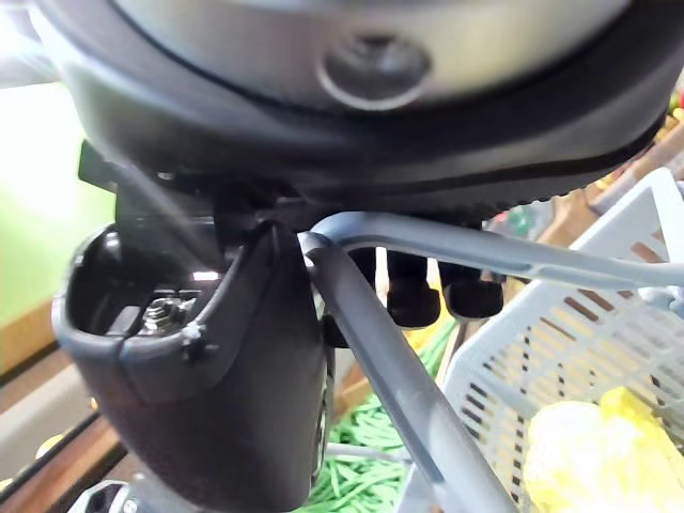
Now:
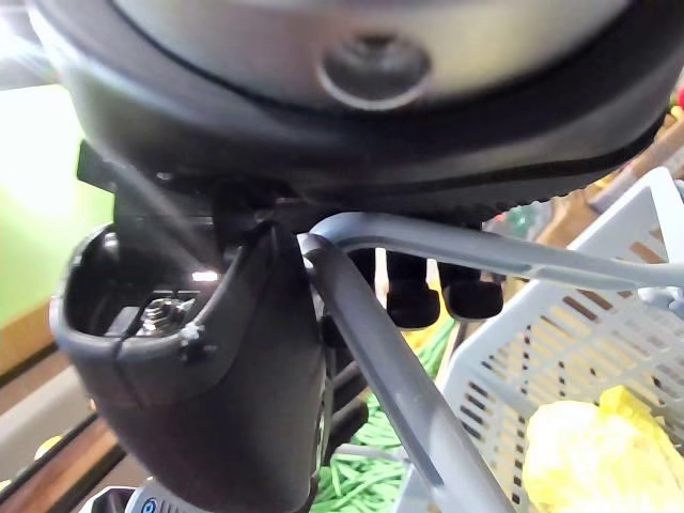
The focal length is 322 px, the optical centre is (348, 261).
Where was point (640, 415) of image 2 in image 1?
[642, 416]
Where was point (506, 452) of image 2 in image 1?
[505, 452]
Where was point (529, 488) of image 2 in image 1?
[530, 488]
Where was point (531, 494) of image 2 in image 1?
[532, 494]
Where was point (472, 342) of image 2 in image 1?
[473, 343]
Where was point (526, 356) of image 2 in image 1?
[526, 356]
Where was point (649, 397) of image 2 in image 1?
[650, 397]
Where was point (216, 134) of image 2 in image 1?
[218, 139]
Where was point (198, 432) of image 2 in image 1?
on the gripper
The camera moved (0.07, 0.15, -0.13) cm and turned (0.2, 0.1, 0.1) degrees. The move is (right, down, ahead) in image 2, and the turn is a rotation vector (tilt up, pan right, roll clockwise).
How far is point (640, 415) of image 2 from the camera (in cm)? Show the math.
Match in image 1: (642, 416)
Lens distortion: small
With the camera's turn undone = (642, 416) rotated by (-0.2, -0.1, -0.1) degrees = (642, 417)
Shift in x = 642 − 640 = 2 px, too small to triangulate
Estimated depth ≈ 23.7 cm
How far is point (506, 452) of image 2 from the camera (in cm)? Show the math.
Match in image 1: (505, 452)
Lens distortion: small
With the camera's turn undone = (505, 452) rotated by (-0.2, -0.1, -0.1) degrees = (505, 453)
Shift in x = 505 − 506 = -1 px, too small to triangulate
Estimated depth ≈ 28.4 cm
